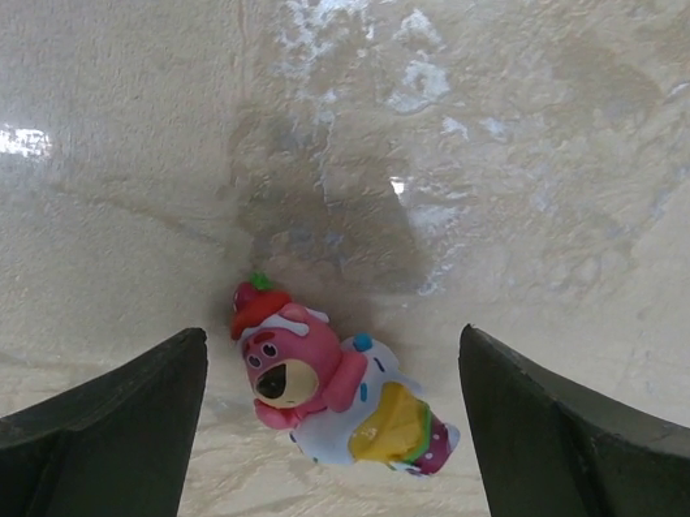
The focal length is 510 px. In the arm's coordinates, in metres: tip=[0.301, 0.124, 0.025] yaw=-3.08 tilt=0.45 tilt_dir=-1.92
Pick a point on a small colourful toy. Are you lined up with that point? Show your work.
Small colourful toy: pixel (346, 405)
Spot straight below the gripper: (331, 335)
Offset right in the image ≈ 0.001 m
Offset up in the image ≈ -0.011 m
Image right, in the arm's axes = (cos(yaw), sin(yaw)) = (cos(-3.08), sin(-3.08)) = (-0.998, -0.062)
Image up, in the arm's axes = (-sin(yaw), cos(yaw)) = (0.062, -0.998)
Move = offset right * image right + offset up * image up = 0.001 * (-0.998, -0.062) + (-0.011) * (0.062, -0.998) = (-0.002, 0.011) m
Goal = tip + move = (0.301, 0.124) + (-0.002, 0.011) = (0.299, 0.135) m
Length of the move = sqrt((-0.002)^2 + 0.011^2) = 0.011 m
Lined up (within 0.02 m)? 0.011 < 0.02, so yes
